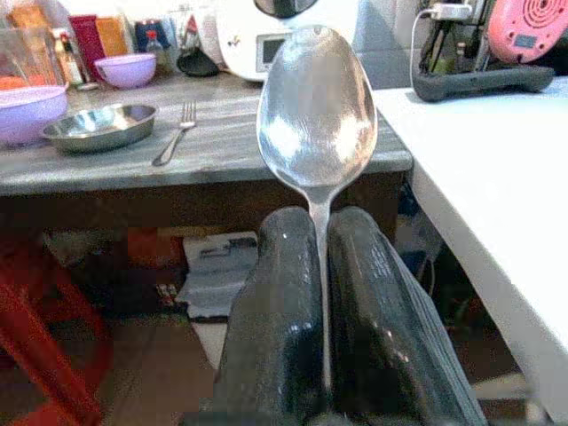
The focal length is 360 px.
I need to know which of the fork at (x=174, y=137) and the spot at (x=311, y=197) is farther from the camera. The fork at (x=174, y=137)
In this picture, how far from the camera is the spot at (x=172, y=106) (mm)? 639 millimetres
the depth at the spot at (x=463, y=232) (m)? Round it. 0.27 metres
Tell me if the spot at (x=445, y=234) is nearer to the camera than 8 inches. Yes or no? No
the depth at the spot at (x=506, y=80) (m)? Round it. 0.54 metres
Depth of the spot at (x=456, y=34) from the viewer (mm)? 698 millimetres
